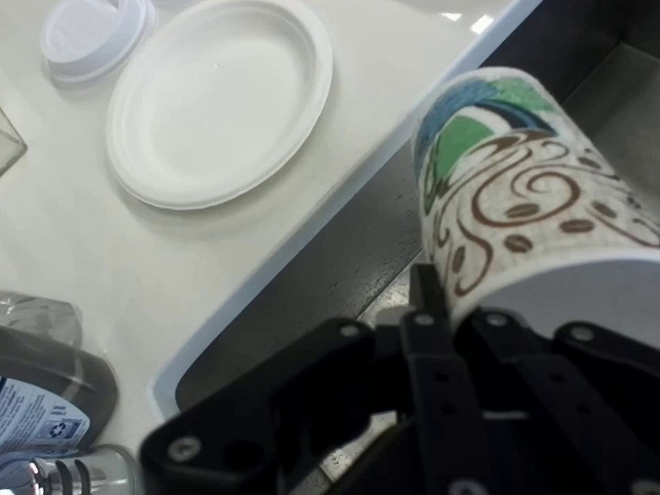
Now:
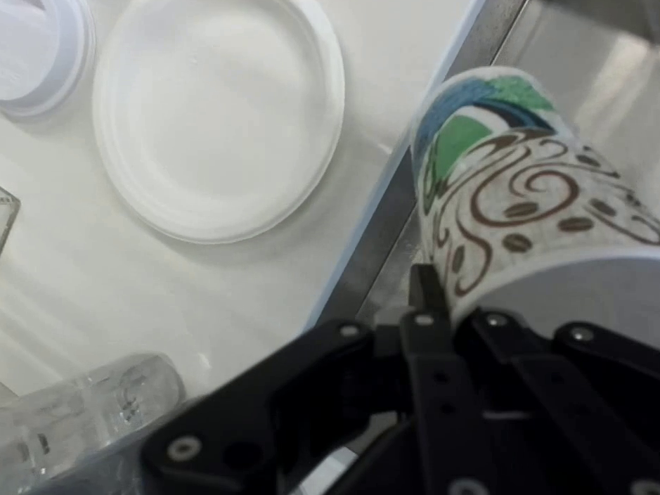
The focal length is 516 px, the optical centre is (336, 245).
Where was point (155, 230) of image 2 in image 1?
[125, 193]
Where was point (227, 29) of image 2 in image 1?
[251, 48]
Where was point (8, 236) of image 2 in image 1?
[3, 174]
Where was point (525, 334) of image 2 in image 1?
on the gripper
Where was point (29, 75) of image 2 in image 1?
[82, 48]
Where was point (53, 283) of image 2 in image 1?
[17, 222]
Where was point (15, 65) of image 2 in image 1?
[76, 39]
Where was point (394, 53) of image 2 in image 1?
[379, 89]
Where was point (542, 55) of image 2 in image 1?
hidden
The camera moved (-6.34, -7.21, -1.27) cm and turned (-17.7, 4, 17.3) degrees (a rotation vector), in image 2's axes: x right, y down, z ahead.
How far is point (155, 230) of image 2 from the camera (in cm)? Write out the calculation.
In image 1: (125, 193)
Lens distortion: small
Corrected for the turn = (125, 193) rotated by (17.7, -4, -17.3) degrees = (35, 100)
Shift in y = 100 - 230 = -130 px
Pixels from centre = 100 - 245 = -145 px
Depth = (focal length * move down - pixels from centre * move ahead) / shift = (516 * (-7.21) - (-145) * (-1.27)) / (-130) = (-3720.36 - 184.15) / (-130) = -3904.51 / (-130) = 30.0 cm
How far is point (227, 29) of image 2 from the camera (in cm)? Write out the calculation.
In image 1: (251, 48)
Lens distortion: small
Corrected for the turn = (251, 48) rotated by (17.7, -4, -17.3) degrees = (101, -120)
Shift in y = -120 - 29 = -149 px
Pixels from centre = -120 - 245 = -365 px
Depth = (focal length * move down - pixels from centre * move ahead) / shift = (516 * (-7.21) - (-365) * (-1.27)) / (-149) = (-3720.36 - 463.55) / (-149) = -4183.91 / (-149) = 28.1 cm
